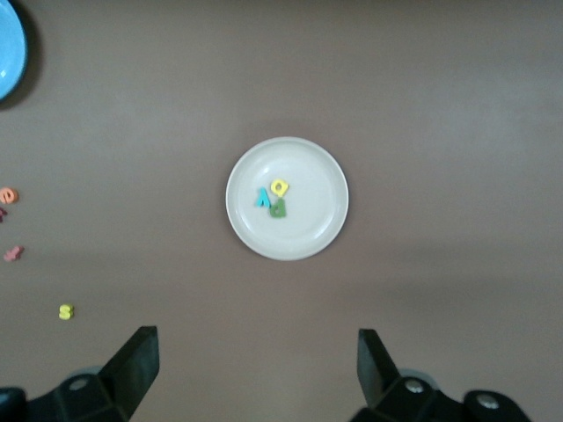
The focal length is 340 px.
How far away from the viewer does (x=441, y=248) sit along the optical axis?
22.72 inches

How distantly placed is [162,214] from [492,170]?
0.56m

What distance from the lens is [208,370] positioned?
2.015 ft

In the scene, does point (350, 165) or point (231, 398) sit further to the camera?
point (231, 398)

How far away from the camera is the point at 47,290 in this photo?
1.979 ft

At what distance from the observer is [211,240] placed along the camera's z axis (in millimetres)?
586

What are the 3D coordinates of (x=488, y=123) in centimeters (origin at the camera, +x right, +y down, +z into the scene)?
(33.5, -14.5, 55.2)

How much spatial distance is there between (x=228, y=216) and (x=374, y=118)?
292mm

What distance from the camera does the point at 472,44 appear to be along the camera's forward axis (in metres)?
0.54

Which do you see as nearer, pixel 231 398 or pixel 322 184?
pixel 322 184

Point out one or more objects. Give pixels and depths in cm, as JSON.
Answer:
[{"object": "beige plate", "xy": [312, 225], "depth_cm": 57.4}]

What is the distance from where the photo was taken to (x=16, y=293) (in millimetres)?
605

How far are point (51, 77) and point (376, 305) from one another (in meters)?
0.67

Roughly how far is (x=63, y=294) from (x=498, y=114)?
806 mm

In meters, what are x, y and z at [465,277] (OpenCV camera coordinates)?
(0.313, 0.112, 0.582)

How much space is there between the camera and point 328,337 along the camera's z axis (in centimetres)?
60.0

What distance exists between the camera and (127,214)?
1.913 feet
